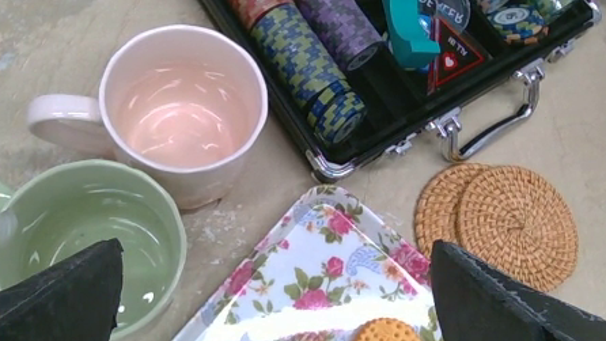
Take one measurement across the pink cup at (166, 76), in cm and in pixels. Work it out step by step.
Actual size ≈ 8.5 cm
Edges: (124, 162), (192, 26)
Size in the image = √((192 - 124)² + (162 - 26)²) = 152 px
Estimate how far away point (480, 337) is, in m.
0.11
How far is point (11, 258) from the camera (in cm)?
25.1
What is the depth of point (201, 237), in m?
0.34
